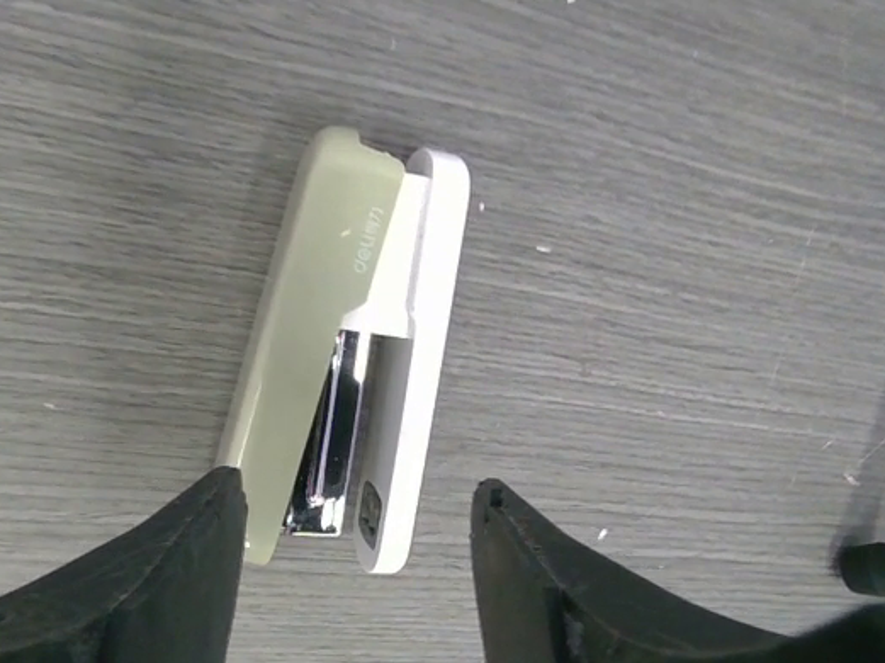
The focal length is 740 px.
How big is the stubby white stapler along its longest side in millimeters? 100 millimetres
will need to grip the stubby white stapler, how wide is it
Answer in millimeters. 47 millimetres
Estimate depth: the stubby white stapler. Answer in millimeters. 176 millimetres
